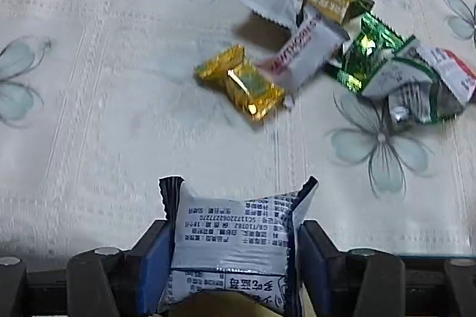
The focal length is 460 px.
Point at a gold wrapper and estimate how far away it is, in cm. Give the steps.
Location: (250, 92)
Endpoints: (214, 56), (268, 114)
Size in pixels = √((268 - 214)² + (114 - 56)²) = 79 px
True size ≈ 4.9 cm
Distance from the camera = focal length · true size / size in pixels = 460 · 4.9 / 79 = 28.5 cm
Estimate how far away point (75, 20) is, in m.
0.281
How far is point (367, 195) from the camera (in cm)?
26.7
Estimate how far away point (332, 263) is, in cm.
11.2
